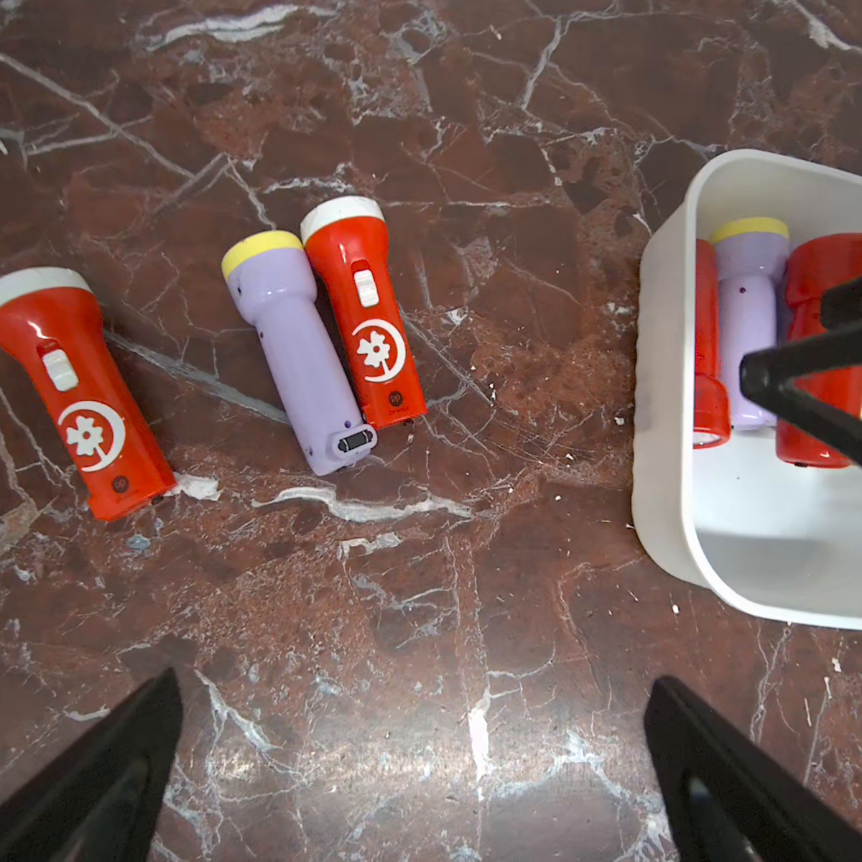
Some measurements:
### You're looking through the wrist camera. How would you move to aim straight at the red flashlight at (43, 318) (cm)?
Left 17 centimetres; up 3 centimetres

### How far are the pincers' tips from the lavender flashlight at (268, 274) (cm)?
21 centimetres

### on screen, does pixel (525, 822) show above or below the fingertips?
Below

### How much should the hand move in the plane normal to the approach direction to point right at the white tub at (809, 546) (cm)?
Right 26 centimetres; down 12 centimetres

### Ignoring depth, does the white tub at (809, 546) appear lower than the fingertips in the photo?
No

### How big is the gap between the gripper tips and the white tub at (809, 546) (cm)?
34 centimetres

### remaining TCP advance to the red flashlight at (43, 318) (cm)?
16 centimetres

